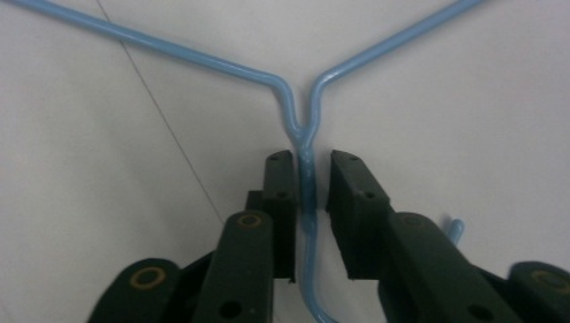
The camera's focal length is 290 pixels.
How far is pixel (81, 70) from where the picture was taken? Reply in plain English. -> The camera is 0.107 metres from pixel (81, 70).
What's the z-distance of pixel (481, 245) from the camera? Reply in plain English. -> About 0.111 metres from the camera.
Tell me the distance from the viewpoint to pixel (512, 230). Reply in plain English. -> About 0.111 metres.
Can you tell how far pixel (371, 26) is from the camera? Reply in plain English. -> Its depth is about 0.105 metres.
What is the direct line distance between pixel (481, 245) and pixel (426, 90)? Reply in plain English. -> Just about 0.063 metres.
